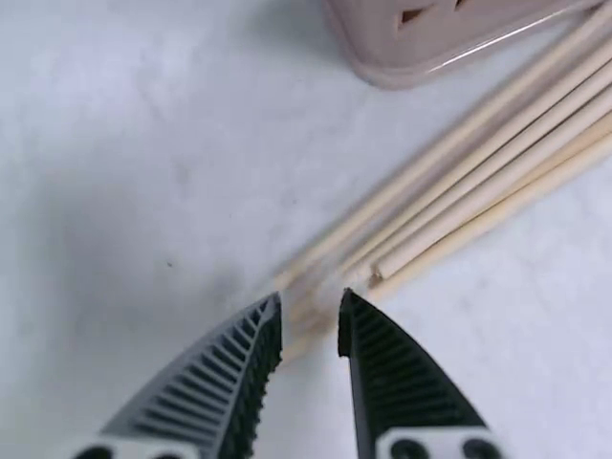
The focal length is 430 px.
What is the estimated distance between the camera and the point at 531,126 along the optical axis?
0.149 meters

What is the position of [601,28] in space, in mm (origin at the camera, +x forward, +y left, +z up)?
(150, -103, 71)

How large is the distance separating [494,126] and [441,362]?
8.3cm

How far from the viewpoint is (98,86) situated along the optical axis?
17.8cm

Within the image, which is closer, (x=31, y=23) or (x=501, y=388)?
(x=501, y=388)

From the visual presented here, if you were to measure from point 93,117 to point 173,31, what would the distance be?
4.8 centimetres

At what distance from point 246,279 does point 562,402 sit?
10.9cm

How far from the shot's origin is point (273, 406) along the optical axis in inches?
5.74

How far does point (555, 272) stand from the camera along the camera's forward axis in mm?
141

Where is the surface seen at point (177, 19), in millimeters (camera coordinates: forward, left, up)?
(178, 53, 87)

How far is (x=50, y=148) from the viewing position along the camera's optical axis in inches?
6.93

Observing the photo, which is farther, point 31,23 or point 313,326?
point 31,23

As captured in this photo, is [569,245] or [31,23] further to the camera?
[31,23]

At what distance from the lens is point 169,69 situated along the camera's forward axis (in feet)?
0.573

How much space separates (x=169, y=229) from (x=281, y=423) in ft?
0.263

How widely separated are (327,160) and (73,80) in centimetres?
11.3

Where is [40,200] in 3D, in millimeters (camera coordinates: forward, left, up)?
(173, 106, 12)

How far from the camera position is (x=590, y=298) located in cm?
13.8

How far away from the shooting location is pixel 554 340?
13.7 centimetres

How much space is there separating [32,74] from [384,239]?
163mm

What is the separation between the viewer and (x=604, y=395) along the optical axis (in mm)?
132
